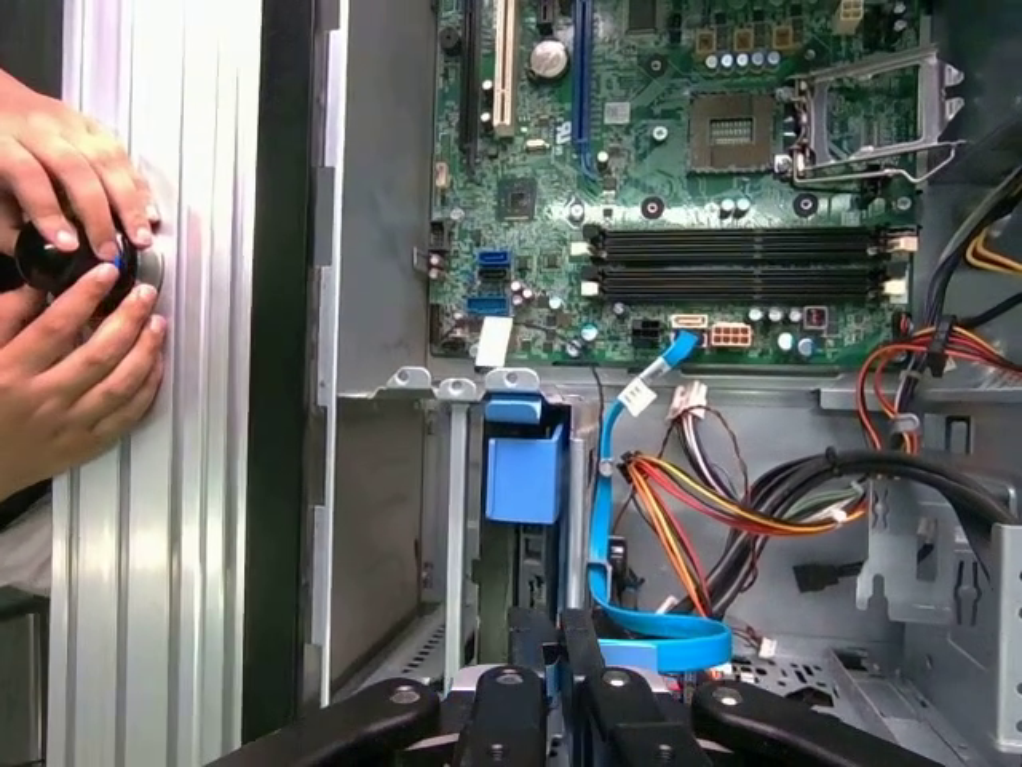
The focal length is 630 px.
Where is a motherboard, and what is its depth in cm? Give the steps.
Location: (658, 168)
Opposite edges: (433, 185), (919, 185)
Size in pixels = 919 - 433 = 486 px
True size ≈ 24.4 cm
Depth = focal length * true size / size in pixels = 630 * 24.4 / 486 = 31.6 cm
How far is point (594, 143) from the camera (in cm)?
33.4
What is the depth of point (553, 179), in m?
0.34
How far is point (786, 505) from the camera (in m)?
0.28
